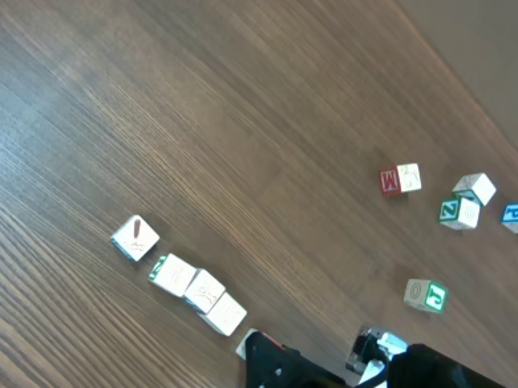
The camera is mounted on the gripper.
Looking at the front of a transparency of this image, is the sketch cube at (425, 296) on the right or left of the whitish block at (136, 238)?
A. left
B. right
B
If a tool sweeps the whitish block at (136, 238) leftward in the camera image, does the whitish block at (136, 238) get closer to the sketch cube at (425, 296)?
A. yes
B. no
B
